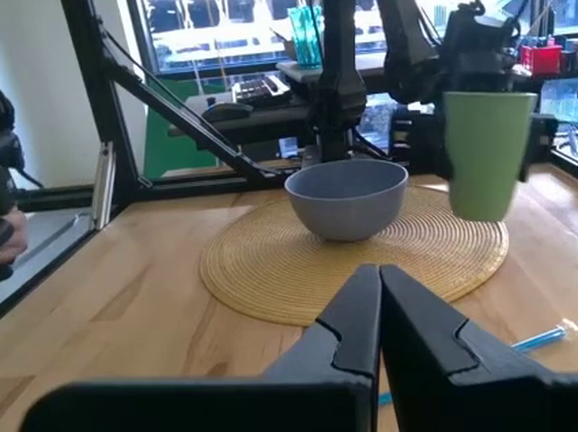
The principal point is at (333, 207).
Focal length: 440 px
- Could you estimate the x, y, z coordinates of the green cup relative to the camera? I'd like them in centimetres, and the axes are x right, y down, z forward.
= (12.9, -8.1, 39.3)
